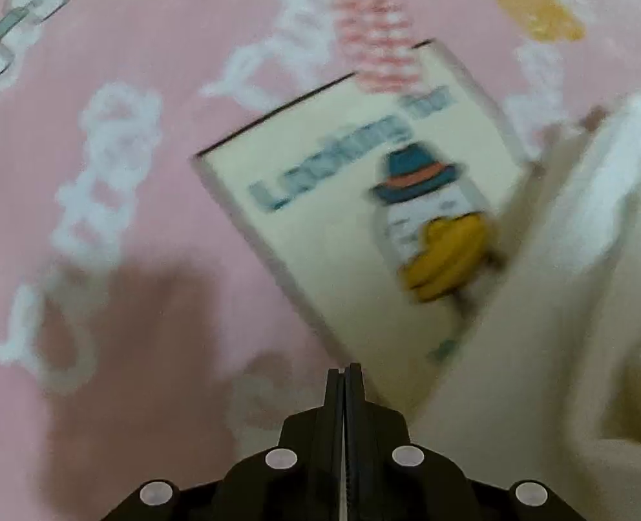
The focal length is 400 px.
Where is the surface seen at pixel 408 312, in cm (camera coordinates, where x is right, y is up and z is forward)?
(4.4, -2.6, 19.6)

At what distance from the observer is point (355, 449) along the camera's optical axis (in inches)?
3.17

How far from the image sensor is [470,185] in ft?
0.704

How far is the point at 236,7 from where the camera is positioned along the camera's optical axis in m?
0.204

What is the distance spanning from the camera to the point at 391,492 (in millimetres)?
69

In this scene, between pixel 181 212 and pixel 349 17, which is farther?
pixel 349 17

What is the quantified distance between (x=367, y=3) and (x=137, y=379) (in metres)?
0.260

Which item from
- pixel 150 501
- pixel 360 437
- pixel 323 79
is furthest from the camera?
pixel 323 79

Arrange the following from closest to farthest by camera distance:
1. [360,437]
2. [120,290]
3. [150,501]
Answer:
1. [150,501]
2. [360,437]
3. [120,290]

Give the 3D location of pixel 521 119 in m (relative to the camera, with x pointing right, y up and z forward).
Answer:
(0.134, 0.097, 0.232)

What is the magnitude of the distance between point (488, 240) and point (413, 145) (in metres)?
0.069

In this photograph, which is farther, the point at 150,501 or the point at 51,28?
the point at 51,28

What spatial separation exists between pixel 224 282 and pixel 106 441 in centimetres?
9.7

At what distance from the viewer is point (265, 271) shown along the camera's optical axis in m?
0.184

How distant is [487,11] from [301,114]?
0.188 metres

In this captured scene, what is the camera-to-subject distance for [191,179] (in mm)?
183

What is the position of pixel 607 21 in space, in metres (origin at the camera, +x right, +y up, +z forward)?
(0.311, 0.273, 0.294)

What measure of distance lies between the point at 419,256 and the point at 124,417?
0.166 metres

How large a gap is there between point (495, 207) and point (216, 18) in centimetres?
20.0

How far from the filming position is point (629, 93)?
273mm

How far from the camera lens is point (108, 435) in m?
0.155

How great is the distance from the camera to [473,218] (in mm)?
211
